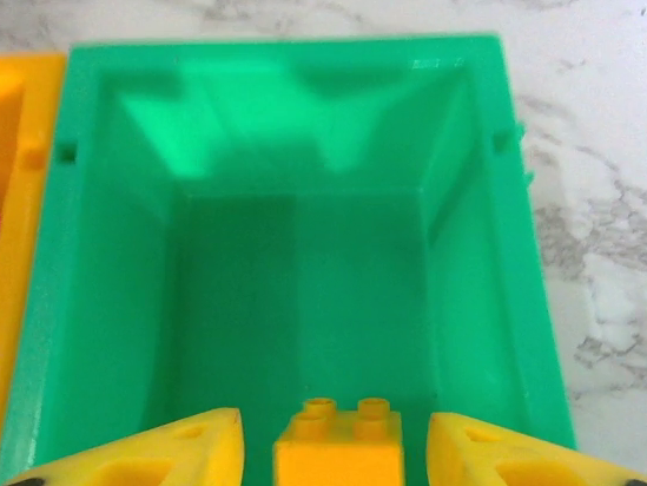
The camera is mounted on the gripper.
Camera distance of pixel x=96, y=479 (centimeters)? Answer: approximately 7 cm
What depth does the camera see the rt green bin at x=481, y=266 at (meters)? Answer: approximately 0.12 m
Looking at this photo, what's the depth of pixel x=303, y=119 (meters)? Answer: approximately 0.15 m
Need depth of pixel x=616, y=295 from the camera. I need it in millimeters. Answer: approximately 181 mm
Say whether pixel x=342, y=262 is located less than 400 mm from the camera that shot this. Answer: yes
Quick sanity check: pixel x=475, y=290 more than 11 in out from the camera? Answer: no
